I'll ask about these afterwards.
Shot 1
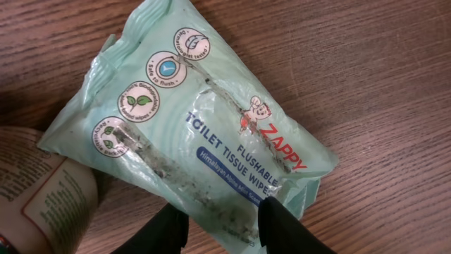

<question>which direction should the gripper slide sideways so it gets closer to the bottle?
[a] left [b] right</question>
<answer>a</answer>
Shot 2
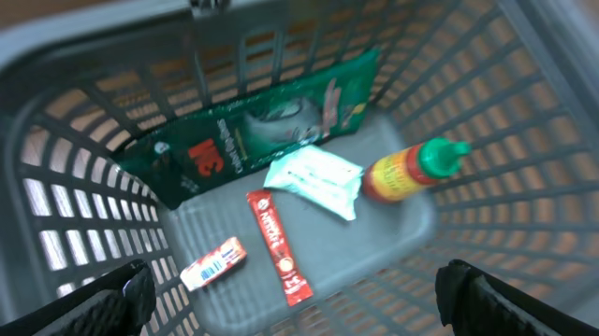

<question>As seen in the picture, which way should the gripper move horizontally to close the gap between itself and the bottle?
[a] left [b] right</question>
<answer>b</answer>
